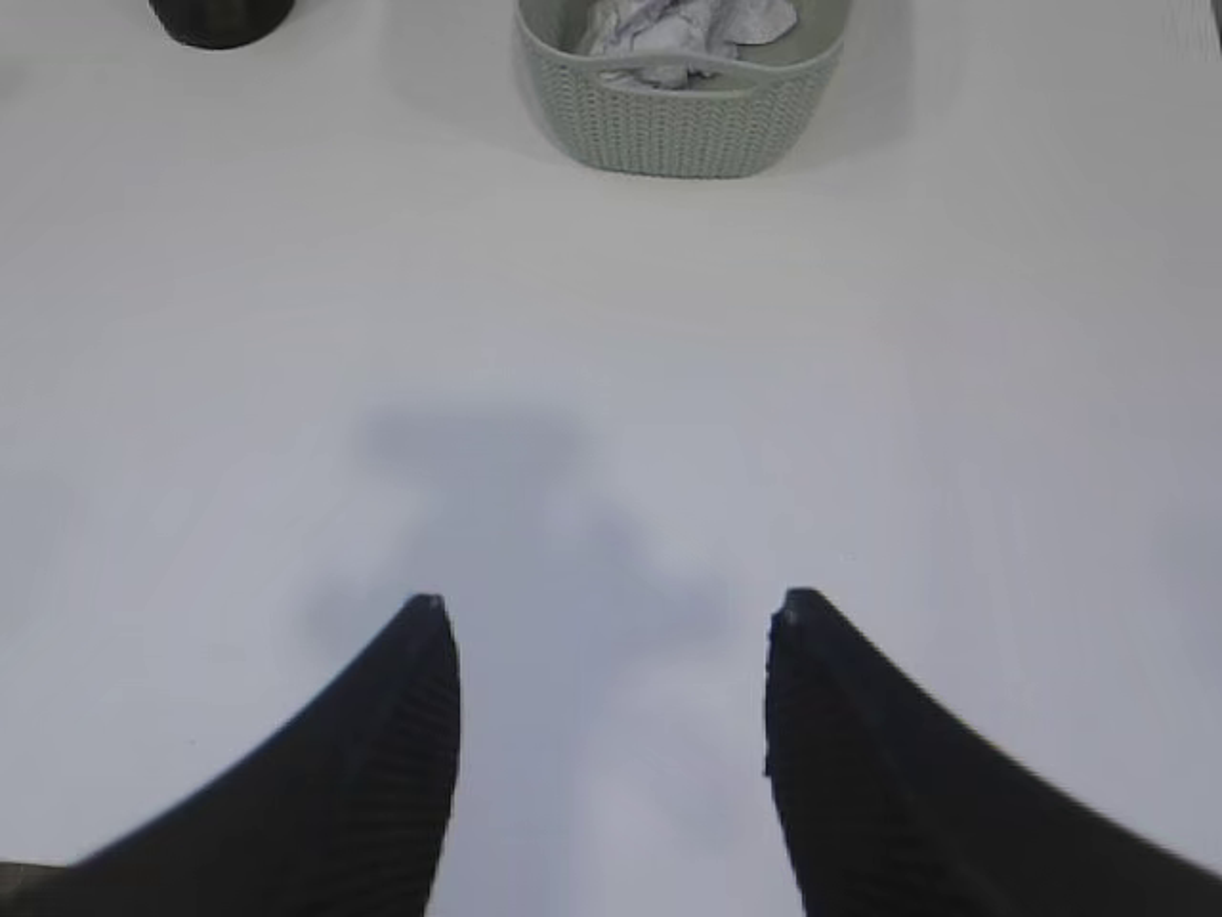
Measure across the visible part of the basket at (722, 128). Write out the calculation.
Physical size ≈ 13.1 cm
Opposite edges: (535, 88), (823, 88)
Apparent size = 823 - 535 = 288 px
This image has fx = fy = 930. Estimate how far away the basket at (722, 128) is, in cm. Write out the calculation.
Depth = focal length · physical size / apparent size = 930 · 13.1 / 288 = 42.3 cm
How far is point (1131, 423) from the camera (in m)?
0.429
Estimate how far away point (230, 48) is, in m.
0.526
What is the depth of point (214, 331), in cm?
45.8
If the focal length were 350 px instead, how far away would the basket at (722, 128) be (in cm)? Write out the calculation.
Depth = focal length · physical size / apparent size = 350 · 13.1 / 288 = 15.9 cm
